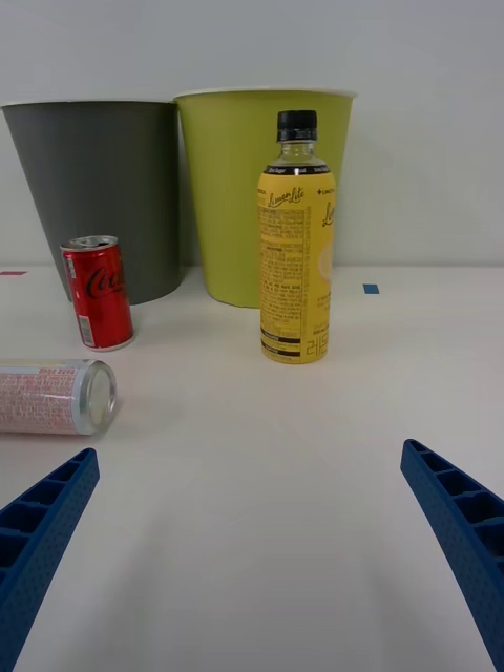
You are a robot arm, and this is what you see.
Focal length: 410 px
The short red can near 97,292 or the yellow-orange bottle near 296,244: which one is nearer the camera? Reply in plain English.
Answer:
When the short red can near 97,292 and the yellow-orange bottle near 296,244 are compared by distance to the camera, the closer is the yellow-orange bottle.
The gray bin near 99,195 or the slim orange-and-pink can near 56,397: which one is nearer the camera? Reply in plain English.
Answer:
When the gray bin near 99,195 and the slim orange-and-pink can near 56,397 are compared by distance to the camera, the closer is the slim orange-and-pink can.
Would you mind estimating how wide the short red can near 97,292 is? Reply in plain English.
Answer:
A gripper closing on the short red can near 97,292 needs an opening of about 5.0 cm.
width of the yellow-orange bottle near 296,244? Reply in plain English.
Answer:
To grasp the yellow-orange bottle near 296,244, the gripper must open about 6.0 cm.
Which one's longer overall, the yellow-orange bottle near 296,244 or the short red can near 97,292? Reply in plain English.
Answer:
Of the two objects, the yellow-orange bottle near 296,244 and the short red can near 97,292, the larger is the yellow-orange bottle.
